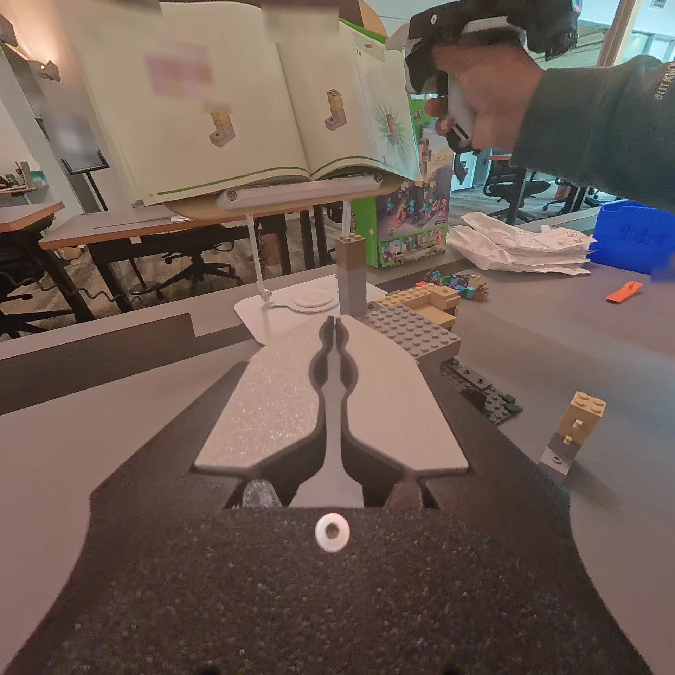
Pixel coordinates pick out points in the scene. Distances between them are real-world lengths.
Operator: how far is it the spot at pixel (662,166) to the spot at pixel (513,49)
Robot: 160 mm.
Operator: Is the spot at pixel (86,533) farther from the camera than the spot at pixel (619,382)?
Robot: No.
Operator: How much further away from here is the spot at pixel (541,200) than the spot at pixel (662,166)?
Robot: 4098 mm.
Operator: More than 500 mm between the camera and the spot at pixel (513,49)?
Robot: No.
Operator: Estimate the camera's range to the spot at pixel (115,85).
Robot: 266 mm.
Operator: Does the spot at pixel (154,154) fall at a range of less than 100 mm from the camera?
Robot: No.
